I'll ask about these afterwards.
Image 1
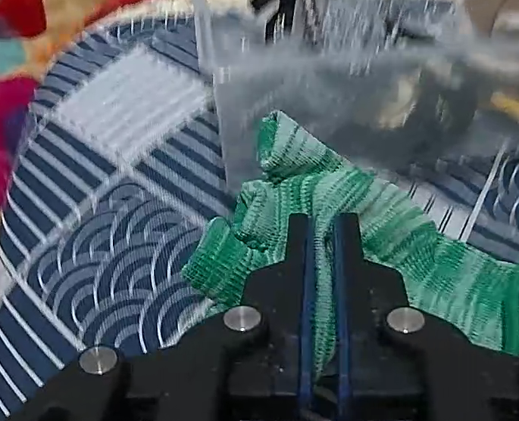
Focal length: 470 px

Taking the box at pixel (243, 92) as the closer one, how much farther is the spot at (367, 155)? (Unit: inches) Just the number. 1.7
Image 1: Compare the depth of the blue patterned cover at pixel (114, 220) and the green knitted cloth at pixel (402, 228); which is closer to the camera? green knitted cloth
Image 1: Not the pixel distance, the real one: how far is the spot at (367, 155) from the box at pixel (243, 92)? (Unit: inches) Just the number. 2.8
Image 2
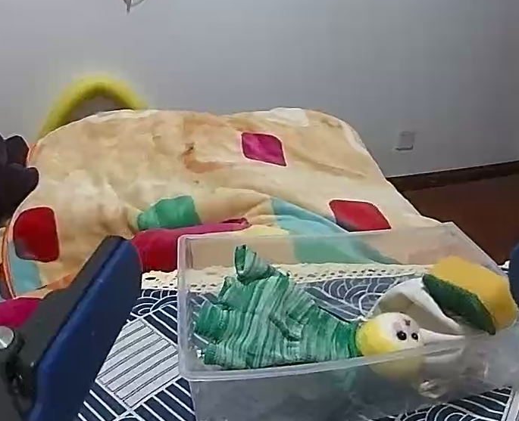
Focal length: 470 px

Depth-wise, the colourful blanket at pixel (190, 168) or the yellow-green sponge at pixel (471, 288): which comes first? yellow-green sponge
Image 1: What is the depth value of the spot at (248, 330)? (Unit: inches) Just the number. 3.1
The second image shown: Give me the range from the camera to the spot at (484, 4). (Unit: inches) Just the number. 69.2
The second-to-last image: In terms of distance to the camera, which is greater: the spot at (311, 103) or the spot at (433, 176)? spot at (433, 176)
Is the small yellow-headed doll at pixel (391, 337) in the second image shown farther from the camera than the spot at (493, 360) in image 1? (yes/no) Yes
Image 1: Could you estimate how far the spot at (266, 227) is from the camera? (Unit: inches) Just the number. 4.6
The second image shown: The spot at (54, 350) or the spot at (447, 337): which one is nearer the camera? spot at (54, 350)
